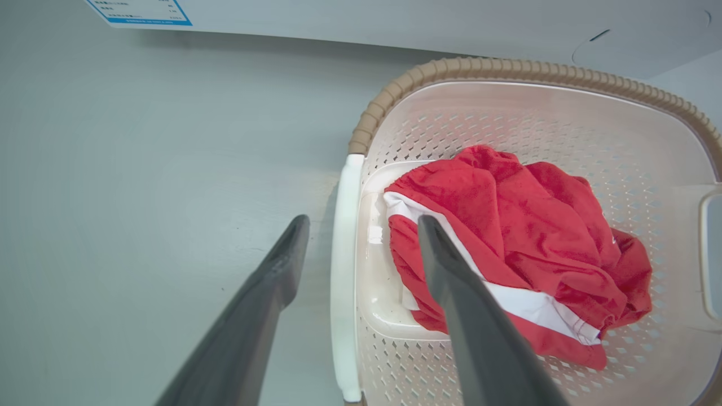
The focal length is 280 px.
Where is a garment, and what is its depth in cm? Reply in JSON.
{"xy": [562, 268], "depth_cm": 19.7}
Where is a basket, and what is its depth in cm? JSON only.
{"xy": [580, 119], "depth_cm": 20.9}
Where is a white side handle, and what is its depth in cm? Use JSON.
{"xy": [350, 184], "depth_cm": 11.8}
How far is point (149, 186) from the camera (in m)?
0.260
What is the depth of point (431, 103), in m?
0.181
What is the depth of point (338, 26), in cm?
26.4
